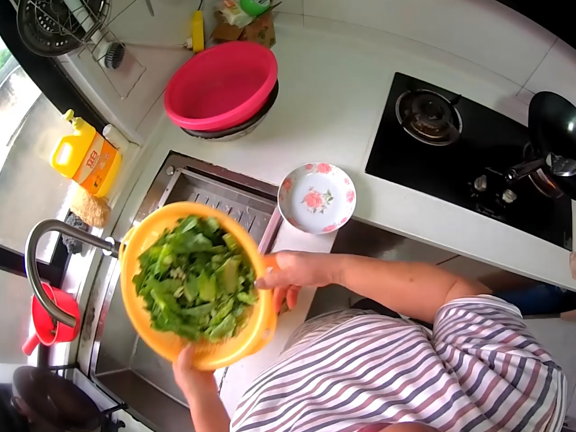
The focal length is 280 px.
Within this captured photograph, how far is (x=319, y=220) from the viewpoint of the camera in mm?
623

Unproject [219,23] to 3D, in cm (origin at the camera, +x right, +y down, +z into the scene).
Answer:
(-25.7, -63.4, 74.7)

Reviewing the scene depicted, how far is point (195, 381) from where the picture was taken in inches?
14.90

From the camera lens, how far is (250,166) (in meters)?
0.71

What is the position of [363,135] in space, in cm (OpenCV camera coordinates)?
(21.2, -23.0, 74.4)

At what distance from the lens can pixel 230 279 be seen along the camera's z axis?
0.46 m

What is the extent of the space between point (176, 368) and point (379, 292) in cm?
35.9

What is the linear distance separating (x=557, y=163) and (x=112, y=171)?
1367 mm

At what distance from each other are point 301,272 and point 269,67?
1.681 ft

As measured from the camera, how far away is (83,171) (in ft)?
1.95

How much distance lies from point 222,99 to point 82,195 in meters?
0.51

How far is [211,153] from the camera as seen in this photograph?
75.1 cm

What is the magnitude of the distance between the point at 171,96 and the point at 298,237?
51.8cm

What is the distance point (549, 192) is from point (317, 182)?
74.2cm

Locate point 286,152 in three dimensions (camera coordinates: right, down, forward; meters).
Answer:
(-0.005, -0.171, 0.736)

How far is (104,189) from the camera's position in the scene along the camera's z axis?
2.308 ft

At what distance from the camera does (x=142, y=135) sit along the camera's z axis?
2.435ft

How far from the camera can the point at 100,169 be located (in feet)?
2.12
